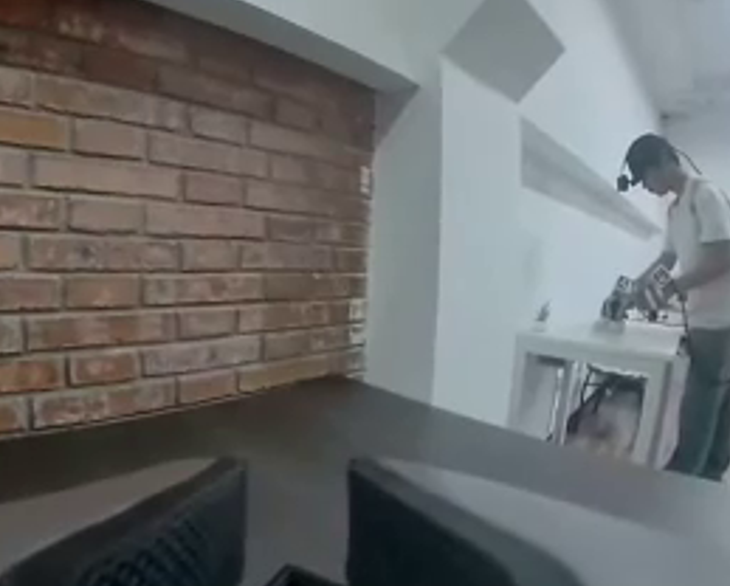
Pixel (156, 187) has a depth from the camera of 605 millimeters.
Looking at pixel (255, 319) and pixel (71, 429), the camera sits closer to pixel (71, 429).
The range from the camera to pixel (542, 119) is 1391 millimeters.
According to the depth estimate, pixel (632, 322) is 1942 millimeters from the camera.
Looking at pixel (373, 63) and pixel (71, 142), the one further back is pixel (373, 63).
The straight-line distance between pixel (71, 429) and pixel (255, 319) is 373 millimeters.
